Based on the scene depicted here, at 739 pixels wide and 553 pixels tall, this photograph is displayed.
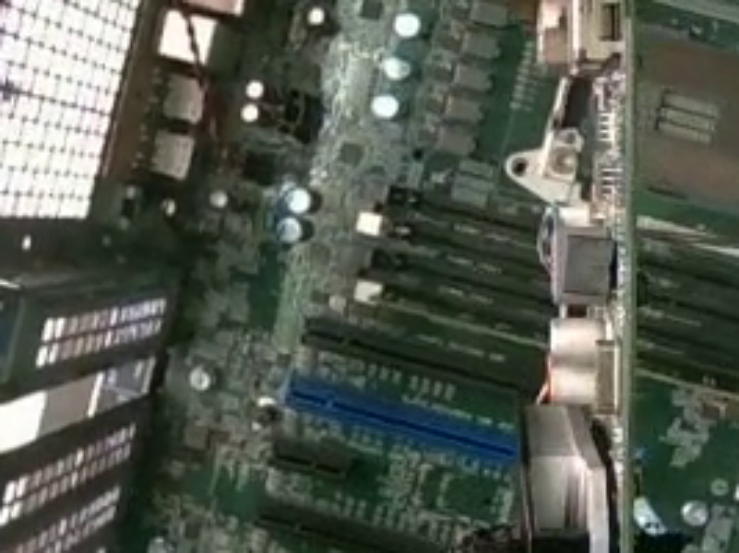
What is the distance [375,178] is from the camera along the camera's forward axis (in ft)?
1.15

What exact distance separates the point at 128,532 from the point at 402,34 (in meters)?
0.18

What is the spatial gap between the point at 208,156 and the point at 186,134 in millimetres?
13

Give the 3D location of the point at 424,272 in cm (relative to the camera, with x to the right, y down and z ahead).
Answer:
(1.8, -0.1, 34.5)

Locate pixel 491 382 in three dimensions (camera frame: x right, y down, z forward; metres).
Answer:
(0.039, 0.033, 0.339)

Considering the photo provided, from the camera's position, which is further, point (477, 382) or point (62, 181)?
point (477, 382)

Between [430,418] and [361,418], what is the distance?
0.02 metres

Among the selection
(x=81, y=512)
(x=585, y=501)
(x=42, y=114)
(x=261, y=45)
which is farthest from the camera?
(x=261, y=45)

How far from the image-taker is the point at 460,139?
339 millimetres

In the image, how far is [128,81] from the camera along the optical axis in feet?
1.07

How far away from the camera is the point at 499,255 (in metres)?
0.34

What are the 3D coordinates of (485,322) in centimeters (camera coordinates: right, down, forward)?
(3.7, 1.4, 34.5)

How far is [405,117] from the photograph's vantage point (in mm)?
347

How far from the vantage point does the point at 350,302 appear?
353mm

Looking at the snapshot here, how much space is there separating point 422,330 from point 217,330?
6.7cm

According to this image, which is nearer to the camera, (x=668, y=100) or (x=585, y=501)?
(x=585, y=501)

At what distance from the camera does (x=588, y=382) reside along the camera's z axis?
15.4 centimetres

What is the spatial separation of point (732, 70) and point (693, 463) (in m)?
0.12

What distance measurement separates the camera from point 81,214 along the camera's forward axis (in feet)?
1.05

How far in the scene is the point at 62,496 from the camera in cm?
31.3

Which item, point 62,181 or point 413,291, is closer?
point 62,181

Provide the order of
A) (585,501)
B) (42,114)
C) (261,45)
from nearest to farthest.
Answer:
1. (585,501)
2. (42,114)
3. (261,45)
